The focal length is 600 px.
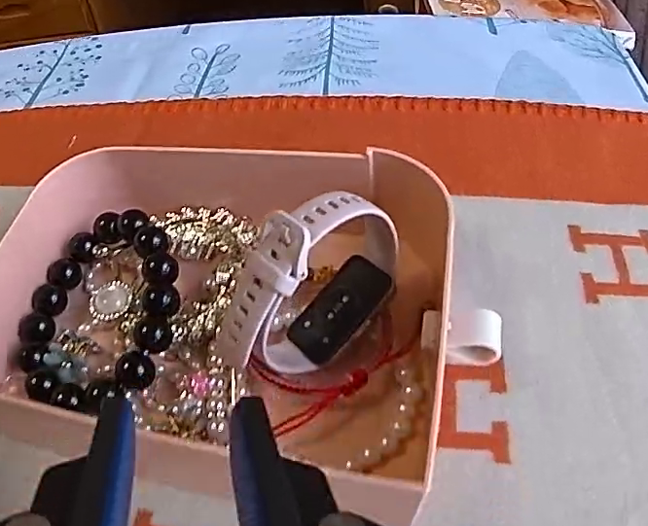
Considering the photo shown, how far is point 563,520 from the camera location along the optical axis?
18.3 centimetres

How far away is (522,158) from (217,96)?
0.601 ft

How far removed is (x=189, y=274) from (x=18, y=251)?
2.96 inches

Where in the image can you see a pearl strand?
(403, 417)

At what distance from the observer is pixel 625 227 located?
0.864 feet

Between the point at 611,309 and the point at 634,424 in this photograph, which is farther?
the point at 611,309

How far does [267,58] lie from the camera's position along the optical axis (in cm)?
37.8

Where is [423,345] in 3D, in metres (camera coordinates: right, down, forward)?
(0.035, 0.028, 0.202)

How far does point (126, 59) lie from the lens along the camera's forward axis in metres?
0.396

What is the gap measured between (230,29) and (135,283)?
24.7 cm

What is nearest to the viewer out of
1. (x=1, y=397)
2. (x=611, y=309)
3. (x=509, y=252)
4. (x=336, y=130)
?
(x=1, y=397)

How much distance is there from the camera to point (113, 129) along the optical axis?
1.096 feet

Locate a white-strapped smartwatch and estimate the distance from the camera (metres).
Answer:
(340, 315), 0.218 metres

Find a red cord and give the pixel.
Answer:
[357,379]

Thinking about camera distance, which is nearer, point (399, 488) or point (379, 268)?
point (399, 488)

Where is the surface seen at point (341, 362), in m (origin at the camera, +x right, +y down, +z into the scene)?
(0.007, 0.036, 0.216)

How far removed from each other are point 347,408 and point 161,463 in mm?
69

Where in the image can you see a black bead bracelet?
(48, 291)

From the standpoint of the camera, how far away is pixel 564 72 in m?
0.348

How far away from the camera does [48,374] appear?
21.4 cm

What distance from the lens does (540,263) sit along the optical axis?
25.3 cm
